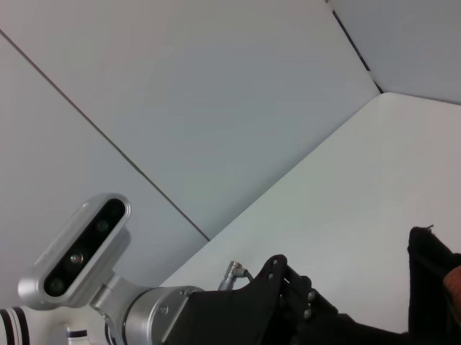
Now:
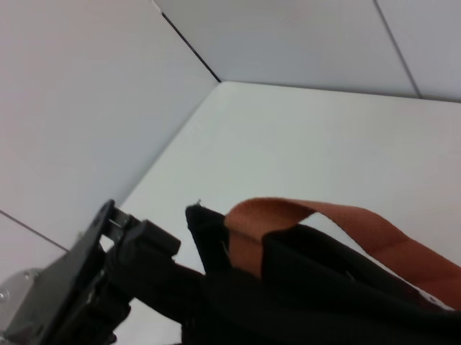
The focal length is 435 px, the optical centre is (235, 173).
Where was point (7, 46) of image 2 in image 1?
[187, 32]
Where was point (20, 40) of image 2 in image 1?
[199, 28]
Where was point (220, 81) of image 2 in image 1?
[382, 92]
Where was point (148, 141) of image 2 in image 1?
[295, 141]
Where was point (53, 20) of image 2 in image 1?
[232, 11]
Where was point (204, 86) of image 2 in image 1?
[365, 94]
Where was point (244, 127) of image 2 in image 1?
[404, 142]
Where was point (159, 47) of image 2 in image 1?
[326, 48]
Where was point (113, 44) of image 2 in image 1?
[282, 40]
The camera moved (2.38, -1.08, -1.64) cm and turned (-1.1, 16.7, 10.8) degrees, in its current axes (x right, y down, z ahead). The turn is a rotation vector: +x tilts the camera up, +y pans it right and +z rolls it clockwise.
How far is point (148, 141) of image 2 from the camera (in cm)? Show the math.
Match in image 1: (295, 141)
Lens distortion: small
With the camera's turn undone = (295, 141) rotated by (1.1, -16.7, -10.8) degrees = (160, 134)
Parallax in x = 160 − 148 = 12 px
Pixels from centre = 160 − 235 = -75 px
Depth = (focal length × move right − pixels from centre × move ahead) ÷ parallax = (435 × 2.38 − (-75) × (-1.64)) ÷ 12 = (1035.3 − 123) ÷ 12 = 912.3 ÷ 12 = 76.0 cm
